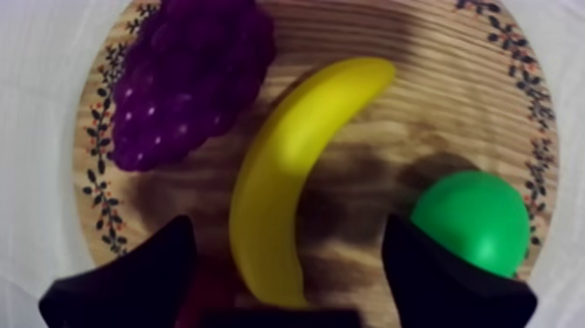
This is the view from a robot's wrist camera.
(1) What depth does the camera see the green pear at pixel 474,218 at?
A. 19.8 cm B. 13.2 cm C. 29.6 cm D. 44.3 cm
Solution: B
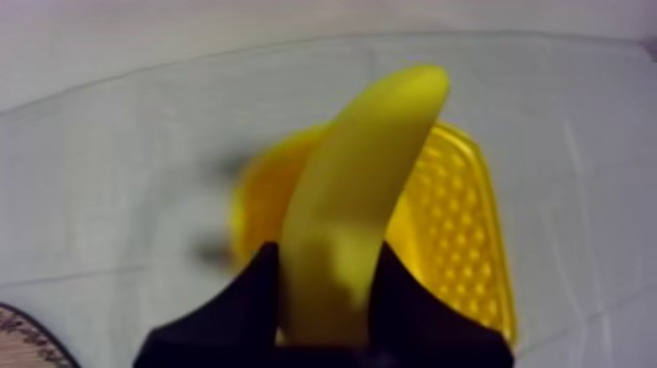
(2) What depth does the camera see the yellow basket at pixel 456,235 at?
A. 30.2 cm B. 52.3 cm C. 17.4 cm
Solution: A
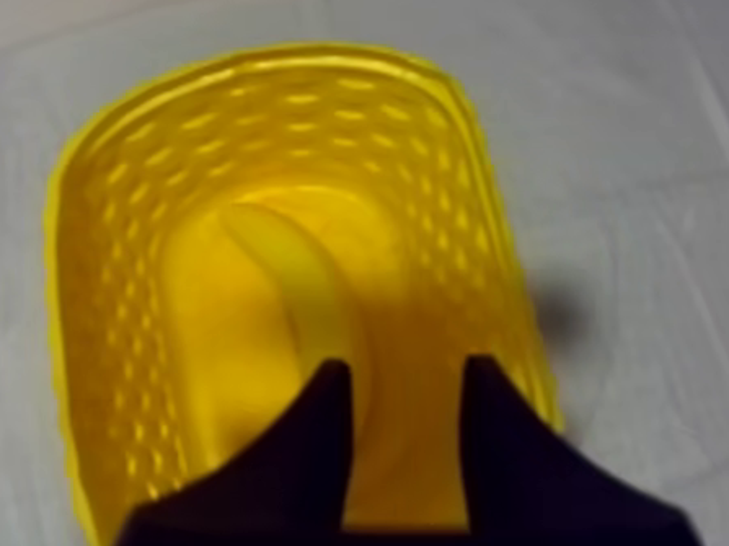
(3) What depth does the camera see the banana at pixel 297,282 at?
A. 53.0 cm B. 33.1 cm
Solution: B
